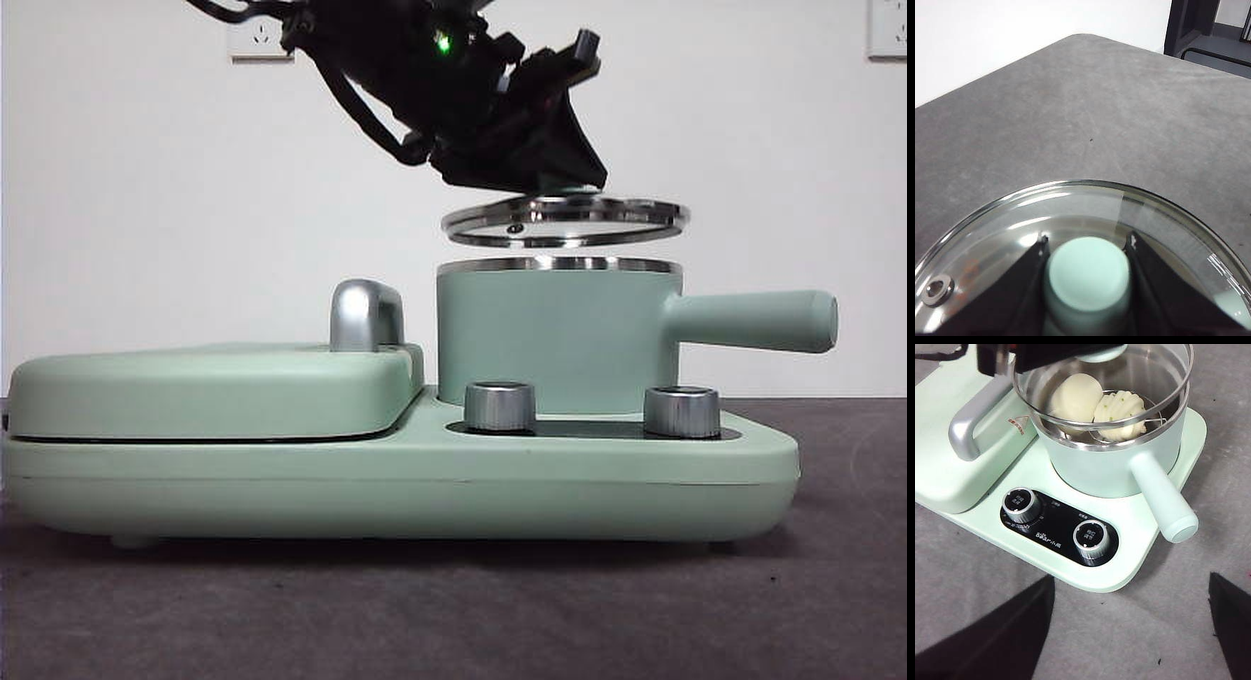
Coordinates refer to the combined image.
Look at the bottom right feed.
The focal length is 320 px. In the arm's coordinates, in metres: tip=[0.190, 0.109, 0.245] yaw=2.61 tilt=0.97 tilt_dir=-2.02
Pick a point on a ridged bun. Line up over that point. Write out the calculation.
Ridged bun: pixel (1123, 408)
Going straight down, the gripper lands at: (1154, 671)
Error right in the picture ~ -0.019 m
Error up in the picture ~ 0.220 m
Picture right, in the arm's axes = (cos(yaw), sin(yaw)) = (cos(2.61), sin(2.61)) = (-0.862, 0.507)
Picture up, in the arm's axes = (-sin(yaw), cos(yaw)) = (-0.507, -0.862)
Move = error right * picture right + error up * picture up = -0.019 * (-0.862, 0.507) + 0.220 * (-0.507, -0.862) = (-0.095, -0.199) m
New position = tip + move = (0.190, 0.109) + (-0.095, -0.199) = (0.095, -0.090) m
Distance to move = sqrt((-0.095)**2 + (-0.199)**2) = 0.221 m
Lined up before the move (within 0.02 m)? 0.221 >= 0.02, so no
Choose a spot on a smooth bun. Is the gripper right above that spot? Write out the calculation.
Smooth bun: pixel (1074, 398)
Going straight down, the gripper lands at: (1154, 671)
Error right in the picture ~ -0.068 m
Error up in the picture ~ 0.230 m
Picture right, in the arm's axes = (cos(yaw), sin(yaw)) = (cos(2.61), sin(2.61)) = (-0.862, 0.507)
Picture up, in the arm's axes = (-sin(yaw), cos(yaw)) = (-0.507, -0.862)
Move = error right * picture right + error up * picture up = -0.068 * (-0.862, 0.507) + 0.230 * (-0.507, -0.862) = (-0.058, -0.233) m
New position = tip + move = (0.190, 0.109) + (-0.058, -0.233) = (0.132, -0.124) m
Distance to move = sqrt((-0.058)**2 + (-0.233)**2) = 0.240 m
Lined up (within 0.02 m)? 0.240 >= 0.02, so no
